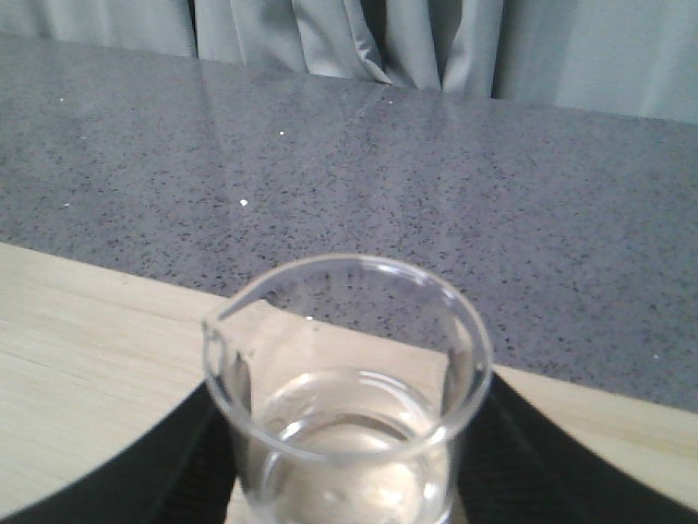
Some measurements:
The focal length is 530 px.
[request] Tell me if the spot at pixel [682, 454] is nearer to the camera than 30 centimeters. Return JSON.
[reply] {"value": true}
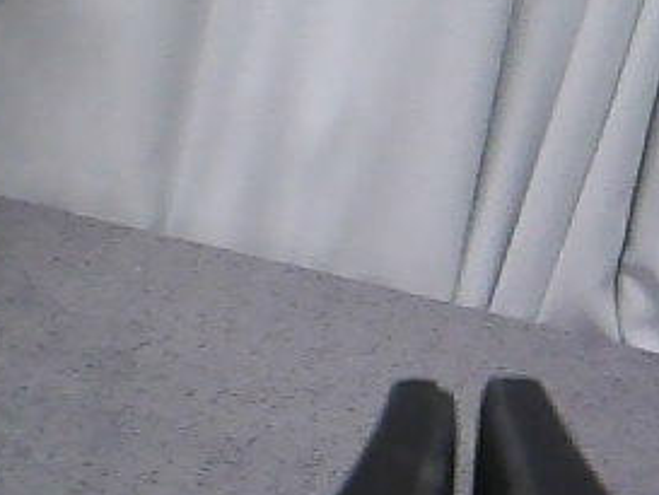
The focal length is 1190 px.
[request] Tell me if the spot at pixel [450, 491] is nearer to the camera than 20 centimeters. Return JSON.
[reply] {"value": true}
